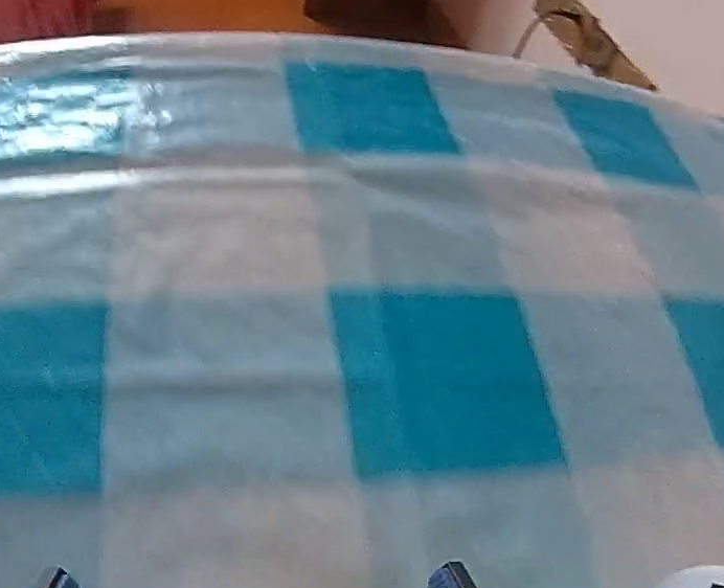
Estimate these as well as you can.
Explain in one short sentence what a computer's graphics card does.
A graphics card processes and produces the images shown on a computer's display.
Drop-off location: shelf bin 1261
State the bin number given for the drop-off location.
The drop-off location is bin 1261.
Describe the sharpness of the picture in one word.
Blurry
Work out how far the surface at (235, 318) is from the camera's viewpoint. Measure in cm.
I'd say 16.1 cm.
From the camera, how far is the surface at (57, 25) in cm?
Looks like 96.6 cm.
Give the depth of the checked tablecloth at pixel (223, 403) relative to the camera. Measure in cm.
Maybe 14.6 cm.
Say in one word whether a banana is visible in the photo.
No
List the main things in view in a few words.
Checked tablecloth, two gripper tips, partial white object
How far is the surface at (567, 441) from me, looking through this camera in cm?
Roughly 15.8 cm from the viewpoint.
